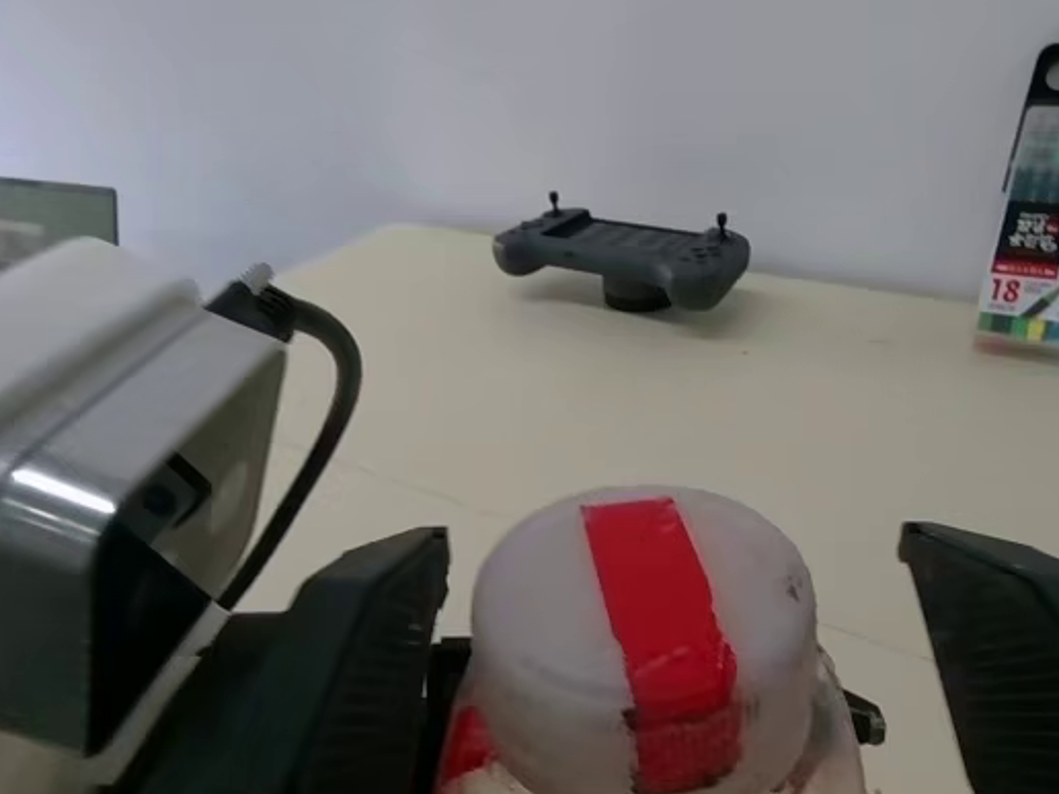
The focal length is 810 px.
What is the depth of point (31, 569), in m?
0.079
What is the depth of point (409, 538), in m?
0.097
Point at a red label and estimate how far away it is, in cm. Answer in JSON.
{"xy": [680, 661], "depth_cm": 7.7}
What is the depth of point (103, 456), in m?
0.085
